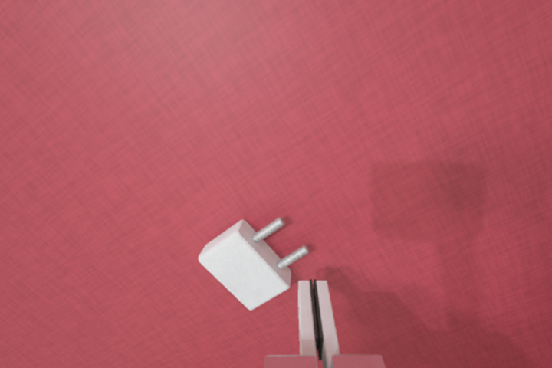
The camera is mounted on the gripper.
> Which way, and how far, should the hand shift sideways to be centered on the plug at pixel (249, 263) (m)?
left: 0.029
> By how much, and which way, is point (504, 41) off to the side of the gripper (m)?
right: 0.072
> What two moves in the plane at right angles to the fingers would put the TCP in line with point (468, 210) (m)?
right: 0.074, up: 0.029
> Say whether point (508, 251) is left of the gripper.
no
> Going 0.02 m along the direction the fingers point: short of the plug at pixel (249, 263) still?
no
